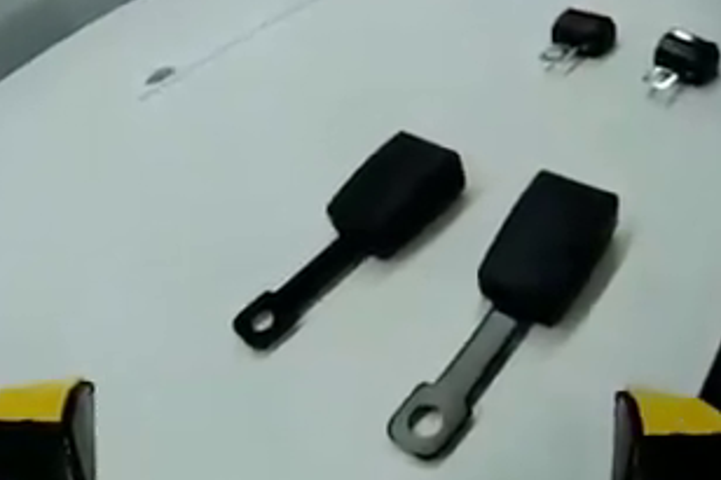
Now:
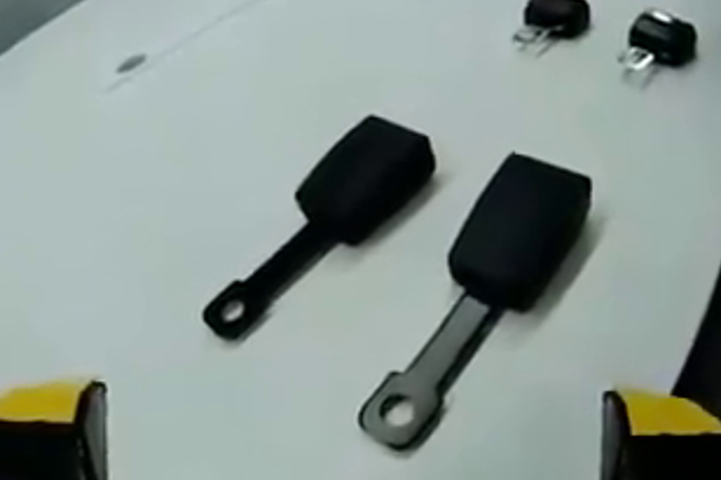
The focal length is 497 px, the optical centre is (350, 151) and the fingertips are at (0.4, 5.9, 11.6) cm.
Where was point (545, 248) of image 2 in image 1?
[572, 264]
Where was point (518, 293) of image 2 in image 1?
[546, 308]
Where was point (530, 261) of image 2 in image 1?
[558, 276]
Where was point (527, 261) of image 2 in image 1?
[556, 276]
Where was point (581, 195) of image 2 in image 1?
[608, 212]
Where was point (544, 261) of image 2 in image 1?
[572, 276]
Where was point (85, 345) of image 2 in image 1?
[107, 353]
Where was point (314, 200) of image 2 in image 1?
[346, 214]
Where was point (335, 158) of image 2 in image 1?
[366, 173]
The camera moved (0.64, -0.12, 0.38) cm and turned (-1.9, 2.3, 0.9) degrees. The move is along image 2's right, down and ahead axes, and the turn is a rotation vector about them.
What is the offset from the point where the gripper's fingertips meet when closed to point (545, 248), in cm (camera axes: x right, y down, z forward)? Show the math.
In image 1: (572, 264)
Lens distortion: too large to triangulate
Depth by eye ≈ 20.8 cm
Right of the camera ≈ 8.7 cm
Down from the camera ≈ 4.4 cm
Offset = (right, down, depth) - fingertips = (8.7, 4.4, 20.8) - (0.4, 5.9, 11.6) = (8.3, -1.5, 9.2) cm
If I closed now, would that point be between the fingertips? no
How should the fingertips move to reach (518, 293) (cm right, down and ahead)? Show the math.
In image 1: (546, 308)
Lens distortion: too large to triangulate
Depth by eye ≈ 20.5 cm
Right of the camera ≈ 7.4 cm
Down from the camera ≈ 6.3 cm
Offset = (right, down, depth) - fingertips = (7.4, 6.3, 20.5) - (0.4, 5.9, 11.6) = (7.0, 0.4, 8.9) cm
If I closed now, would that point be between the fingertips? no
